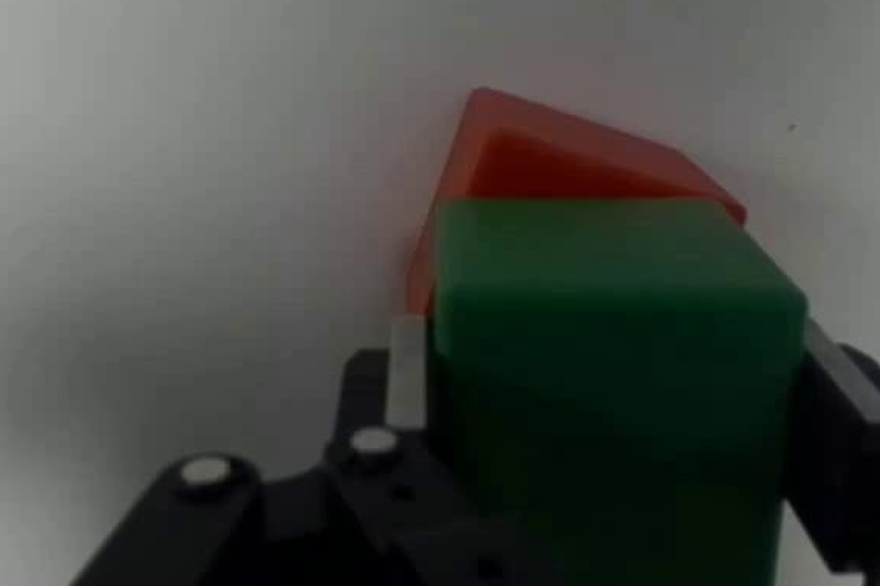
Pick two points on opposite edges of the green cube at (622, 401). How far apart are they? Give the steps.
True size ≈ 4.8 cm
Edges: (446, 401), (787, 401)
Size in pixels = 787 - 446 = 341 px
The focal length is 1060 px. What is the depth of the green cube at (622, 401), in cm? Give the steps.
Distance = focal length × true size / size in pixels = 1060 × 4.8 / 341 = 14.9 cm
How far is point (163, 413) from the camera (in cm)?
25.8
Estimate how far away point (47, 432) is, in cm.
26.1
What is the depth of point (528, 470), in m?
0.151
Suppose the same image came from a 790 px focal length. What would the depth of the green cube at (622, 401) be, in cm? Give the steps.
Distance = focal length × true size / size in pixels = 790 × 4.8 / 341 = 11.1 cm
